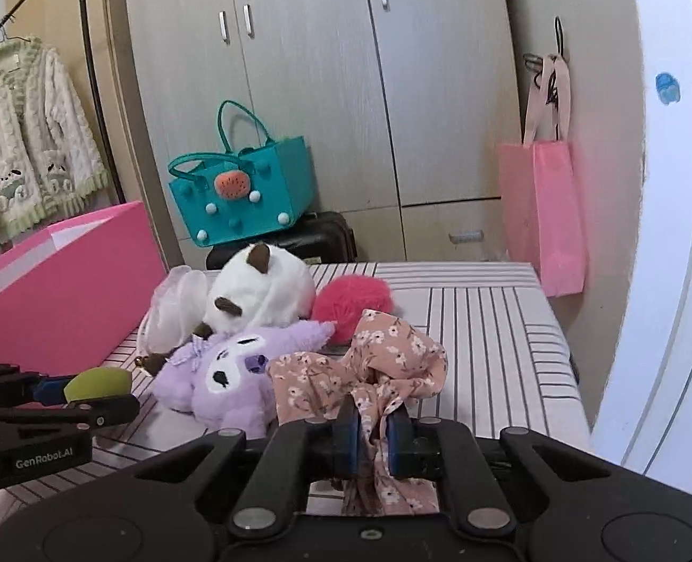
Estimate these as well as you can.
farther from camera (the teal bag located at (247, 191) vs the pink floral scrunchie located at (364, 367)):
the teal bag
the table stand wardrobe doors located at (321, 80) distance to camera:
944 millimetres
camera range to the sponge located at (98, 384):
221 millimetres
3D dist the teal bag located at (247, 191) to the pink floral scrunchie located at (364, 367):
810 millimetres
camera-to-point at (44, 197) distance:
961 millimetres
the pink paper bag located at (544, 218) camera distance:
576 millimetres
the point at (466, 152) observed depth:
984 millimetres
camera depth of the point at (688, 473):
478 millimetres
